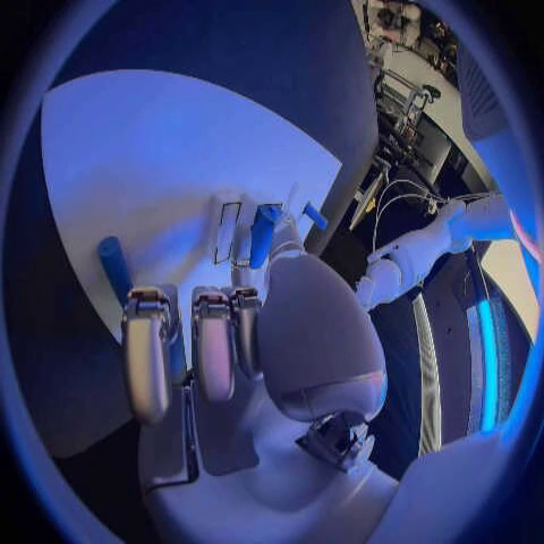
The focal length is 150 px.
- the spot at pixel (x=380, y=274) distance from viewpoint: 0.294 meters
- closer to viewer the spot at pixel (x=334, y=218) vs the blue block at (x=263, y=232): the blue block at (x=263, y=232)
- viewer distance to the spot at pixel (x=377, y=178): 1.146 meters
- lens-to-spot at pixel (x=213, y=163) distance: 0.098 meters
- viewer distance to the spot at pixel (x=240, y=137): 0.100 meters
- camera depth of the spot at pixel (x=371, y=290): 0.296 meters
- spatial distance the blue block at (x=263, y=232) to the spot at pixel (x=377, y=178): 1.613 meters
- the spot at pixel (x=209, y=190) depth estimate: 0.109 meters
